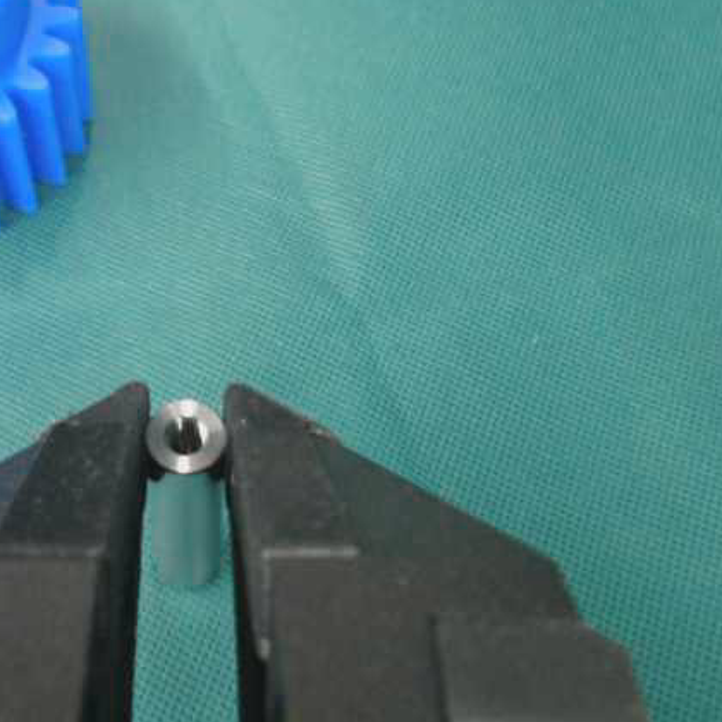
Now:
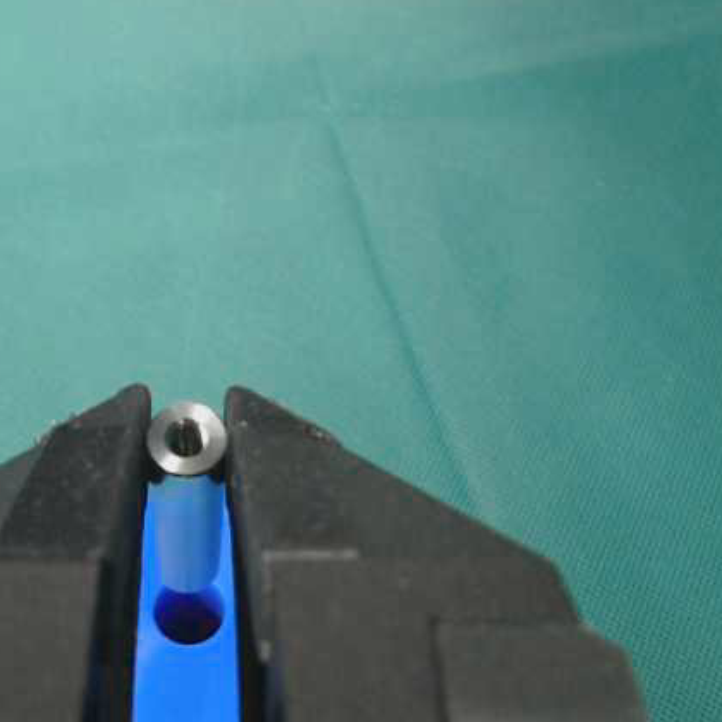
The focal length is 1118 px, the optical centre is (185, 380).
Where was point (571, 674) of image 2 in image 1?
on the gripper
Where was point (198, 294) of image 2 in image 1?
out of view
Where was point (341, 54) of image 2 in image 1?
out of view
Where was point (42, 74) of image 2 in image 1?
out of view
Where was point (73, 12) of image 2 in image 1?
out of view
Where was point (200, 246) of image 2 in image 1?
out of view
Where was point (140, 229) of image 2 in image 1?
out of view
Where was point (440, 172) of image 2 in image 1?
out of view
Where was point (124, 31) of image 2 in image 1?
out of view
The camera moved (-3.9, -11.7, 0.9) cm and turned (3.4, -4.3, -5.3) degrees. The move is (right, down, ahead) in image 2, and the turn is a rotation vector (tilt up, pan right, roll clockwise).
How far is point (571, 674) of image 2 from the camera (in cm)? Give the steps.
Same point in image 1: it moves with the camera, so can't triangulate
Estimated depth ~ 8.0 cm
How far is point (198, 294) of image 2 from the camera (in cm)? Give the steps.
Same point in image 1: out of view, so can't triangulate
Estimated depth ~ 31.0 cm
